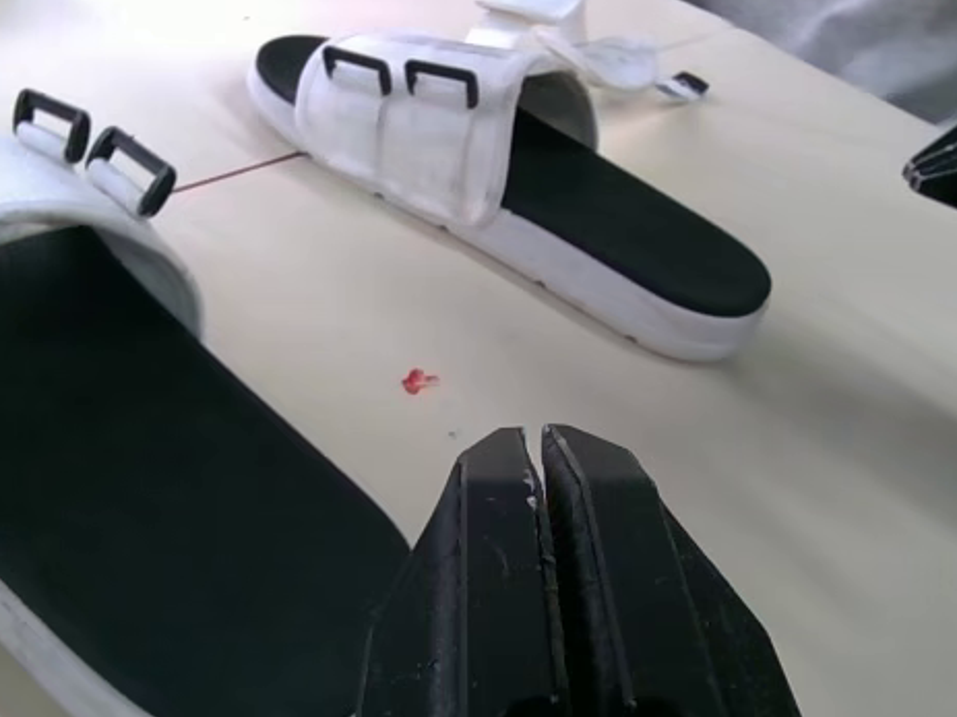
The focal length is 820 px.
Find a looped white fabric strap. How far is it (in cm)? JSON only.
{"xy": [408, 112], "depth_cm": 30.9}
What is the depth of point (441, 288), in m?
0.311
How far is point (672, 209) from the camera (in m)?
0.351
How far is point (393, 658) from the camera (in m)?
0.063
